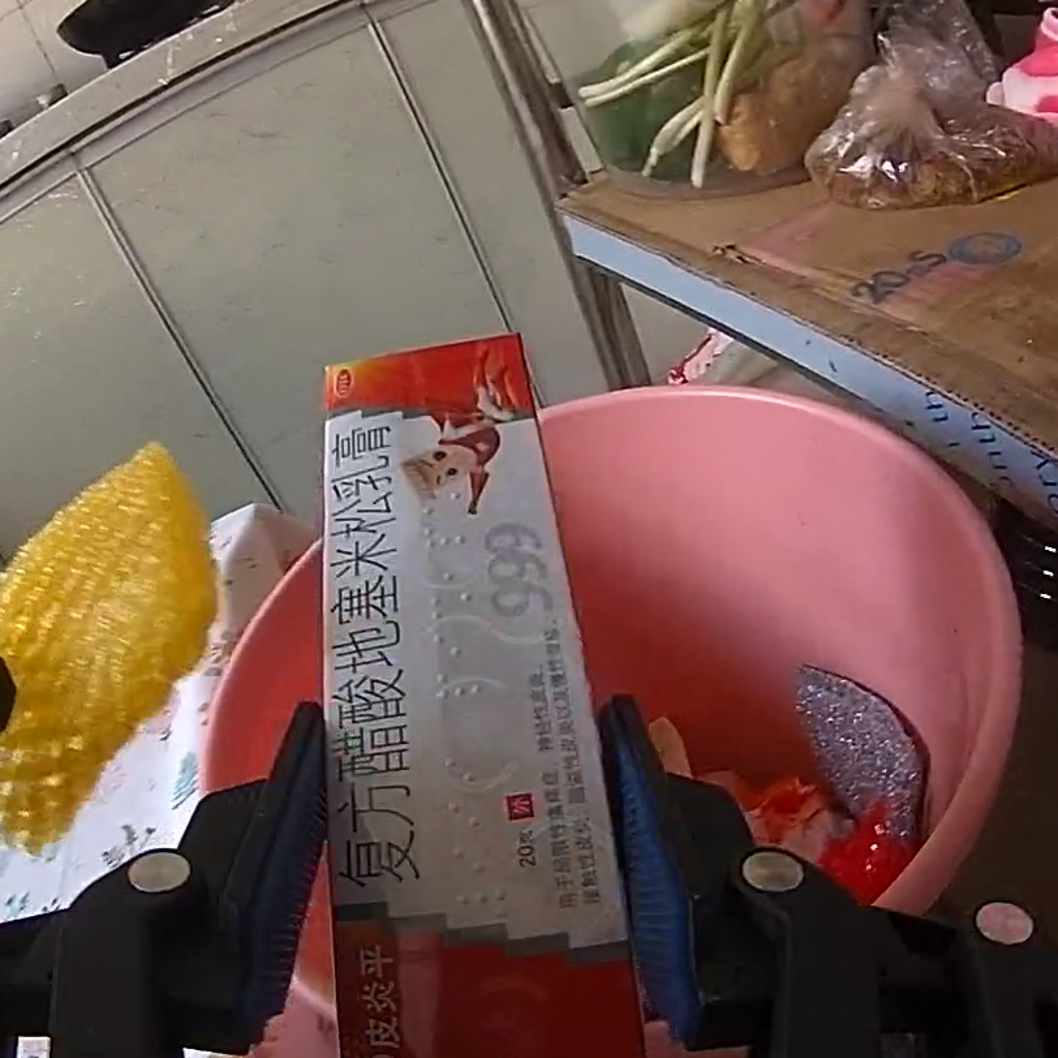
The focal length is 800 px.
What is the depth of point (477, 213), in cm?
98.4
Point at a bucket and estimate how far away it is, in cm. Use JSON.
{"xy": [747, 540], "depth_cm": 28.2}
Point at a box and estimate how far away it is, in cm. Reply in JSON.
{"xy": [478, 921], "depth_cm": 9.5}
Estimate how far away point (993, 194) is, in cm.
28.5
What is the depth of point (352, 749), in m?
0.110
